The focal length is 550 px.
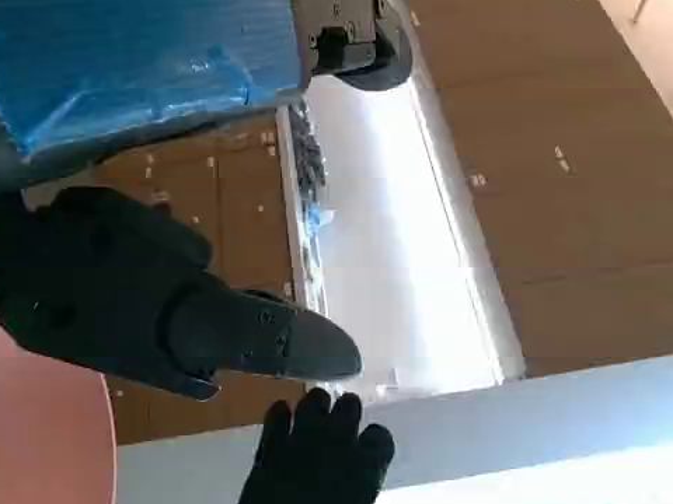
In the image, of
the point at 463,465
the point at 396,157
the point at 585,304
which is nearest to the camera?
the point at 463,465

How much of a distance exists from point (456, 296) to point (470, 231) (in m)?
0.302

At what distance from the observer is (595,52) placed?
2283mm

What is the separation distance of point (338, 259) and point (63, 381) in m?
2.015

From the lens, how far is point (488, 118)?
7.153 feet

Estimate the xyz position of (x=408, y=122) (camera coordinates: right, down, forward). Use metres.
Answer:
(0.349, -0.629, 2.649)

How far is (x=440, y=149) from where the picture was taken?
7.359 ft

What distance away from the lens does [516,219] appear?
193.5 centimetres

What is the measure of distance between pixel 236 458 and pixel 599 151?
171.6 cm

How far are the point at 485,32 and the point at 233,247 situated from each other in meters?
1.482

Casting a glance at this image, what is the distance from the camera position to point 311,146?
2.578m

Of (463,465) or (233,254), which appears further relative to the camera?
(233,254)

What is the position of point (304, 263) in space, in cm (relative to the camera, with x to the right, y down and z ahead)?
(-11.6, 4.2, 201.9)

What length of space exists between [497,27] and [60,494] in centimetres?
257.9

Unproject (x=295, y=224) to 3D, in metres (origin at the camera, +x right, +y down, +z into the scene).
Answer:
(-0.154, -0.104, 2.045)

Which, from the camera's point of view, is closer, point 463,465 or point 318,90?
point 463,465

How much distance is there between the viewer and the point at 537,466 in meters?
0.955

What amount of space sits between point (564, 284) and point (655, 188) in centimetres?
51.6

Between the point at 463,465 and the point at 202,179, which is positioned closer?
the point at 463,465

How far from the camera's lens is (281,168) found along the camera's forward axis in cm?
219.2

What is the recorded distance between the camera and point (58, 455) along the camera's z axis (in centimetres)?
31.9

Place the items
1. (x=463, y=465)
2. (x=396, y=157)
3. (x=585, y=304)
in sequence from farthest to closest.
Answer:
(x=396, y=157), (x=585, y=304), (x=463, y=465)

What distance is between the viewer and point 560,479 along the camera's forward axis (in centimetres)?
99.8
